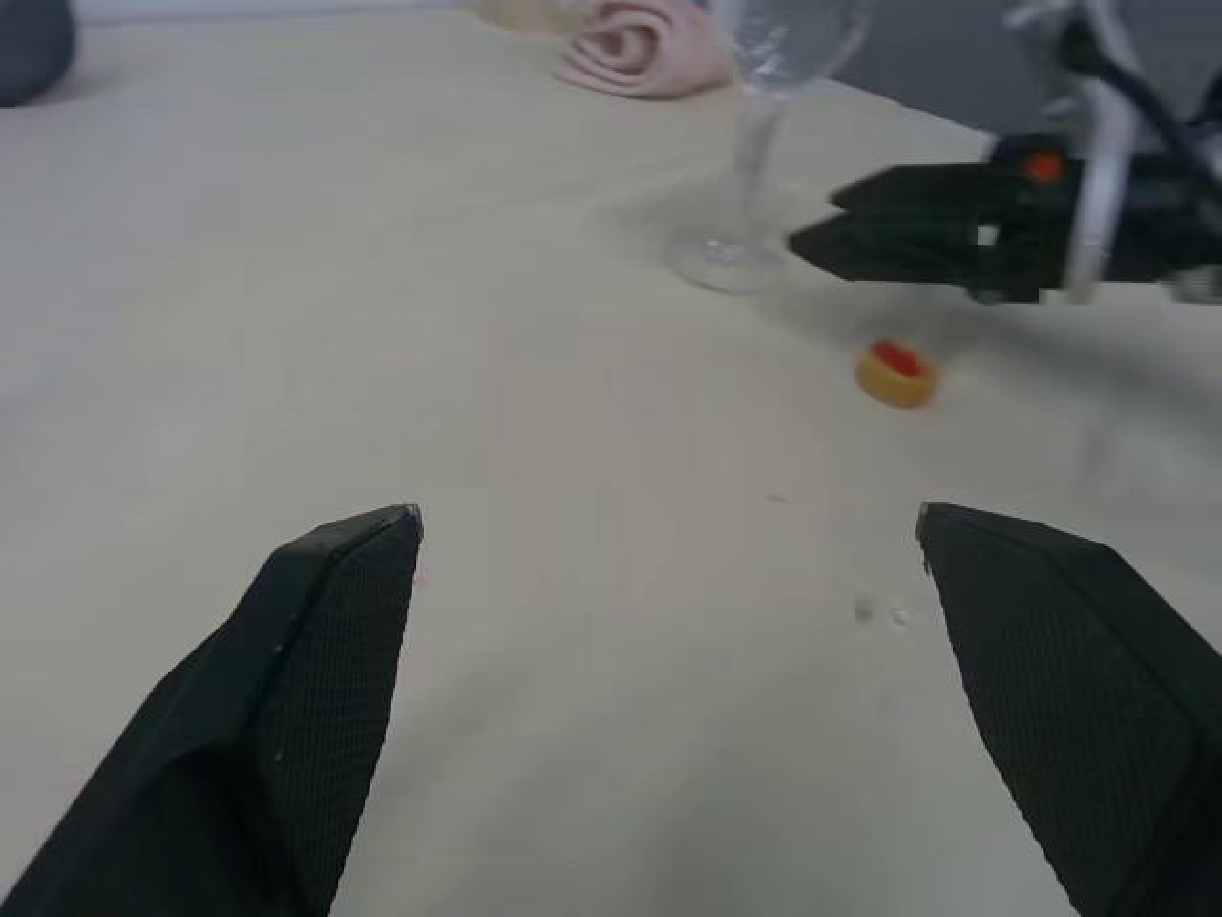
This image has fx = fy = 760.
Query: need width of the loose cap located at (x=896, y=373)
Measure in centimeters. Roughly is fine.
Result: Around 3 cm across.
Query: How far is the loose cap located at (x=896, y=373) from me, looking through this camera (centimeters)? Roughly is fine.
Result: 30 cm or so.
